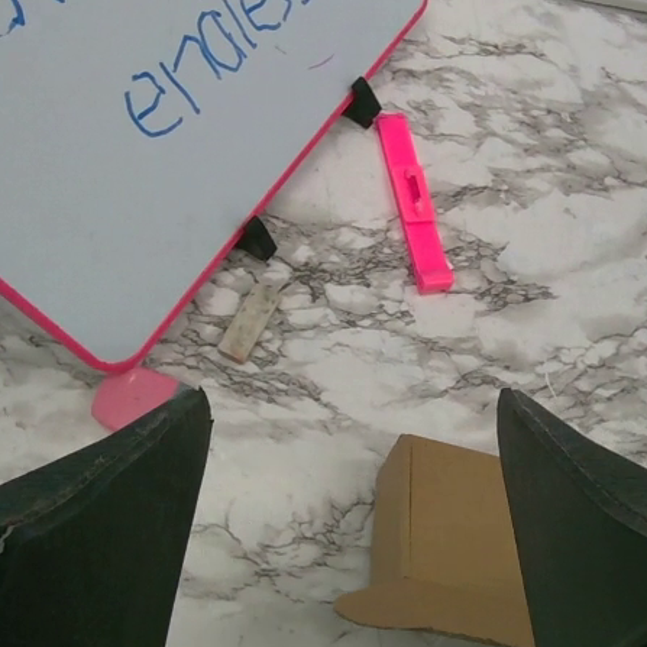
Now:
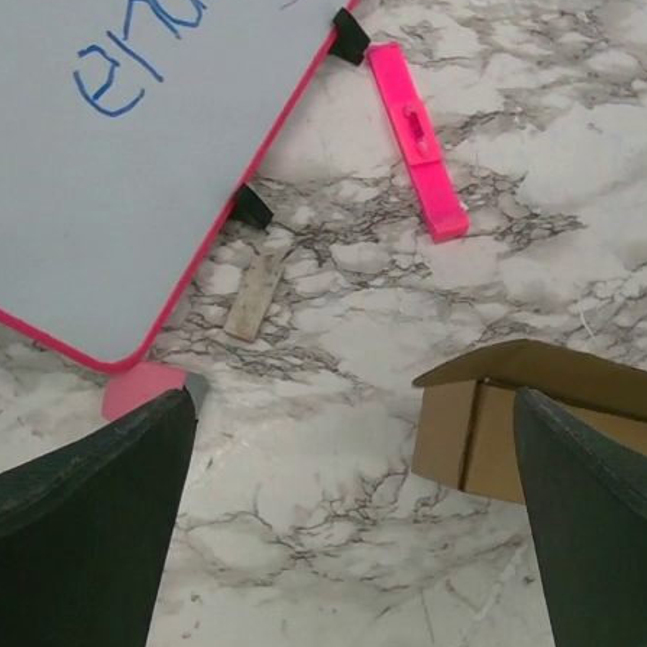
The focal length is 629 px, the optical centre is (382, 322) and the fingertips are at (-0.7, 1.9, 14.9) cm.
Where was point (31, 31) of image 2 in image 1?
[96, 51]
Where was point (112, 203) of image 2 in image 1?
[137, 214]
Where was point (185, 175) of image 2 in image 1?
[205, 200]
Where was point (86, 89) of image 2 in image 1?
[133, 108]
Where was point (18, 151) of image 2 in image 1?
[64, 152]
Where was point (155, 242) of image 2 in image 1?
[168, 256]
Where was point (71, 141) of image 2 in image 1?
[112, 152]
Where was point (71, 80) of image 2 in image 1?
[122, 99]
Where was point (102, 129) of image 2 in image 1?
[140, 146]
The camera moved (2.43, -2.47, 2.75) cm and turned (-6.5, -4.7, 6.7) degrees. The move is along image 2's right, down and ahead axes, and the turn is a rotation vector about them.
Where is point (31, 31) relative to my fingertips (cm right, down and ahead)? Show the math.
Match in image 1: (96, 51)
Lens distortion: small
Without the rotation = (96, 51) rotated by (6.5, 4.7, -6.7) degrees = (109, 7)
Shift in x = 109 − 31 = 78 px
Pixels from centre = 109 − 382 = -273 px
Depth = (focal length × move right − pixels from centre × move ahead) ÷ shift = (629 × 2.43 − (-273) × 2.75) ÷ 78 = (1528.47 − (-750.75)) ÷ 78 = 2279.22 ÷ 78 = 29.2 cm
Right of the camera ≈ -16.5 cm
Down from the camera ≈ -13.7 cm
Offset = (right, down, depth) − fingertips = (-16.5, -13.7, 29.2) − (-0.7, 1.9, 14.9) = (-15.8, -15.6, 14.3) cm
Would closing now pinch that exact spot? no
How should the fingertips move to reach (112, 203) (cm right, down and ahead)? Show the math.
Match in image 1: (137, 214)
Lens distortion: small
Without the rotation = (137, 214) rotated by (6.5, 4.7, -6.7) degrees = (175, 170)
Shift in x = 175 − 112 = 63 px
Pixels from centre = 175 − 382 = -207 px
Depth = (focal length × move right − pixels from centre × move ahead) ÷ shift = (629 × 2.43 − (-207) × 2.75) ÷ 63 = (1528.47 − (-569.25)) ÷ 63 = 2097.72 ÷ 63 = 33.3 cm
Right of the camera = (x − centre x) × depth ÷ focal length = (112 − 382) × 33.3 ÷ 629 = -14.3 cm
Down from the camera = (y − centre y) × depth ÷ focal length = (203 − 322) × 33.3 ÷ 629 = -6.3 cm
Offset = (right, down, depth) − fingertips = (-14.3, -6.3, 33.3) − (-0.7, 1.9, 14.9) = (-13.6, -8.2, 18.4) cm
Would closing now pinch that exact spot? no
